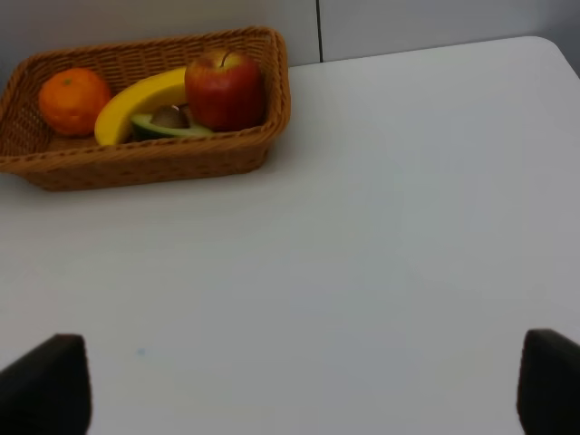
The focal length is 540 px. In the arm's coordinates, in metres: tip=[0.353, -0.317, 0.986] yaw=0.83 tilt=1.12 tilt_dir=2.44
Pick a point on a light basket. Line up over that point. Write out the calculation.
Light basket: at (136, 168)
Going straight down, the gripper lands: below the image
Gap right in the image ≈ -0.165 m
Gap up in the image ≈ 0.322 m
Image right, in the arm's axes = (cos(yaw), sin(yaw)) = (cos(0.83), sin(0.83)) = (0.675, 0.738)
Image up, in the arm's axes = (-sin(yaw), cos(yaw)) = (-0.738, 0.675)
Move = gap right * image right + gap up * image up = -0.165 * (0.675, 0.738) + 0.322 * (-0.738, 0.675) = (-0.349, 0.096) m
Target = tip + move = (0.353, -0.317) + (-0.349, 0.096) = (0.004, -0.221) m
Distance to move = sqrt((-0.349)^2 + 0.096^2) = 0.362 m
Lined up already (within 0.02 m)? 0.362 >= 0.02, so no
